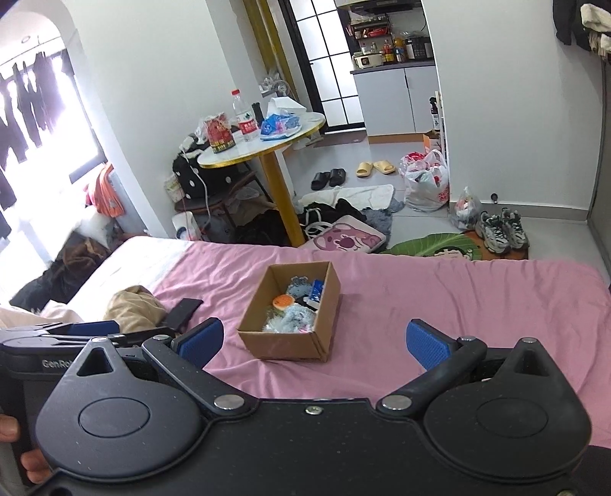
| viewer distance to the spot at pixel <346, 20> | 2.0 metres |
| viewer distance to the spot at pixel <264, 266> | 0.7 metres |
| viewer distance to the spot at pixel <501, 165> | 1.1 metres |
